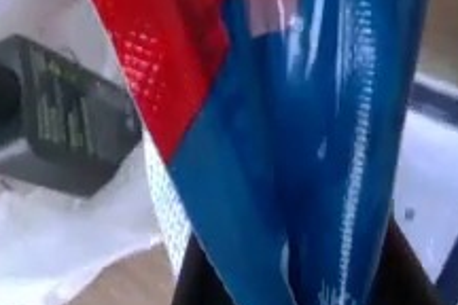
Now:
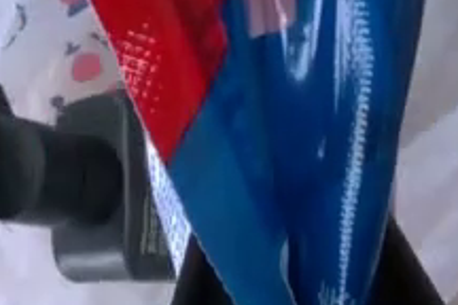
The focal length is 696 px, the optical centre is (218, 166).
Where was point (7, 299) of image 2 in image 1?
out of view
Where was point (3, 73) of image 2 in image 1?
out of view
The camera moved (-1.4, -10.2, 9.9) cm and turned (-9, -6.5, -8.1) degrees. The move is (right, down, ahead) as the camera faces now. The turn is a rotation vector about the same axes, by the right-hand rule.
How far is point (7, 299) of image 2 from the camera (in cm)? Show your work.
In image 1: out of view, so can't triangulate
Depth by eye ≈ 28.3 cm
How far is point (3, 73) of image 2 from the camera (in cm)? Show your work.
In image 1: out of view, so can't triangulate
Depth by eye ≈ 28.2 cm
